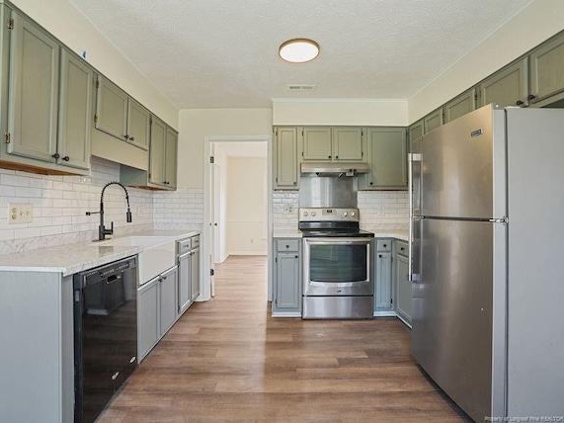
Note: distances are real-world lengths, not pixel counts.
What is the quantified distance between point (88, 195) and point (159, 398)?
1.68m

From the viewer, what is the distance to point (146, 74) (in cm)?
283

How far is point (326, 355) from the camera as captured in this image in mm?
2455

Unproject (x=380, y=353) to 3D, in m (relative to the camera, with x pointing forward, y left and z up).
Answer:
(2.51, -0.81, -1.17)

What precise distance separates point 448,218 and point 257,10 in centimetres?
177

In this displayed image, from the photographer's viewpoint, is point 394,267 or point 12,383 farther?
point 394,267

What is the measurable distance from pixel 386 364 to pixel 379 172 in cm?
209

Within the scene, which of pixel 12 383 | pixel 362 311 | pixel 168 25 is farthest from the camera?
pixel 362 311

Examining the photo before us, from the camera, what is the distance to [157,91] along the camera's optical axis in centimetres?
318

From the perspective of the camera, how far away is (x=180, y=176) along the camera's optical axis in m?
3.83

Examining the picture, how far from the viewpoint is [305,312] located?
10.6ft

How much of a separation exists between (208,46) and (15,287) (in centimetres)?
206

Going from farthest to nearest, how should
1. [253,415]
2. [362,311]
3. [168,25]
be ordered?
[362,311] > [168,25] > [253,415]

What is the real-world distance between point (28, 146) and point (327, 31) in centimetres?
201

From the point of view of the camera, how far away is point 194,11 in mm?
1954

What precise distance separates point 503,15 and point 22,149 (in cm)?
299

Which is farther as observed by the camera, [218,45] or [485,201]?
[218,45]

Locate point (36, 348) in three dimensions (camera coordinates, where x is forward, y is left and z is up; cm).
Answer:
(136, 113, -63)

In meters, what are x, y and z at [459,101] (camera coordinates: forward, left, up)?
(2.60, -1.51, 0.94)

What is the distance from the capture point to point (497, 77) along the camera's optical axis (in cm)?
217

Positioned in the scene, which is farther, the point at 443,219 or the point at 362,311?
the point at 362,311

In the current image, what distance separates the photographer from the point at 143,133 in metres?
2.83

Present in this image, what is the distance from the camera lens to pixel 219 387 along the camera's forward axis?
199cm
